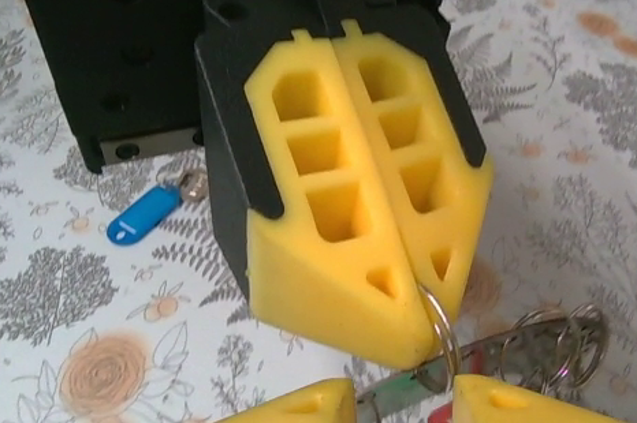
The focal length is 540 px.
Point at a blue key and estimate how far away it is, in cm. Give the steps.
Position in the image: (163, 199)
Edge pixels: (114, 242), (177, 185)
Apparent span = √((177 − 114)² + (242 − 185)²) = 85 px
Actual span ≈ 4.9 cm
Distance = focal length × actual span / apparent span = 540 × 4.9 / 85 = 31.1 cm
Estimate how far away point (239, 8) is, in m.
0.110
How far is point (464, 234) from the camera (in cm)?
10.3
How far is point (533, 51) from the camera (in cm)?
46.8
